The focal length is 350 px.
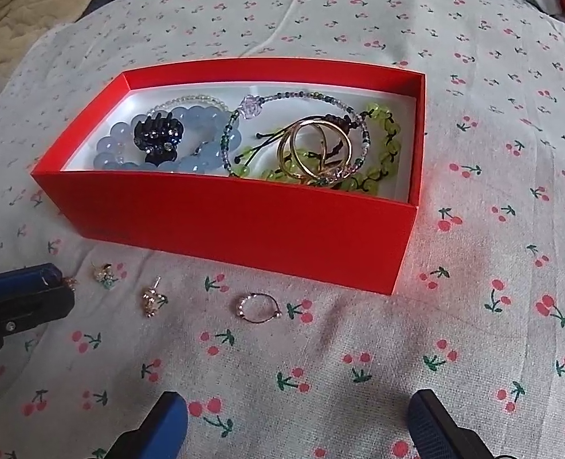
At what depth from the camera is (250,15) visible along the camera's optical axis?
0.336 m

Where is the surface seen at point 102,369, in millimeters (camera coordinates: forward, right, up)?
(134, -82, -58)

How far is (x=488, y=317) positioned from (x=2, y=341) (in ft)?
0.691

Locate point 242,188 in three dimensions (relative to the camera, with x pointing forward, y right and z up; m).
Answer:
(0.116, -0.013, 0.014)

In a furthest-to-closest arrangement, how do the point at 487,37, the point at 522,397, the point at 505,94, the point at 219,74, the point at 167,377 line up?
the point at 487,37 → the point at 505,94 → the point at 219,74 → the point at 167,377 → the point at 522,397

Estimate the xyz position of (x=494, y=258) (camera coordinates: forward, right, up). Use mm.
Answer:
(142, 97, -9)

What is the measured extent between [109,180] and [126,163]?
0.109 feet

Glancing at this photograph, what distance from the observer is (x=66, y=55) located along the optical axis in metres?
0.441

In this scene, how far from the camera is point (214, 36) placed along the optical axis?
1.095 ft

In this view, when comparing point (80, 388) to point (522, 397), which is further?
point (80, 388)

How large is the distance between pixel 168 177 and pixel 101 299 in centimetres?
8.1

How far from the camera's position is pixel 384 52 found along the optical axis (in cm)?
26.2

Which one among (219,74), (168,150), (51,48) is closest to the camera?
(168,150)

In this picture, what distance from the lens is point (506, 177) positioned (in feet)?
0.562

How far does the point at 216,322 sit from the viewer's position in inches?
5.57

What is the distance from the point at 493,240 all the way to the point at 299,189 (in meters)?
0.104

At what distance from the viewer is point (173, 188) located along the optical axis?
0.413 ft

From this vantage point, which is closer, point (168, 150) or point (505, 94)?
point (168, 150)

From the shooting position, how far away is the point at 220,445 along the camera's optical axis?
0.357ft

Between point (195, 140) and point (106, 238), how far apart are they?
7.3 cm

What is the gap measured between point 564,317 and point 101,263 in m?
0.231

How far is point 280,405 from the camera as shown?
116 mm

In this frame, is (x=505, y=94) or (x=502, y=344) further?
(x=505, y=94)
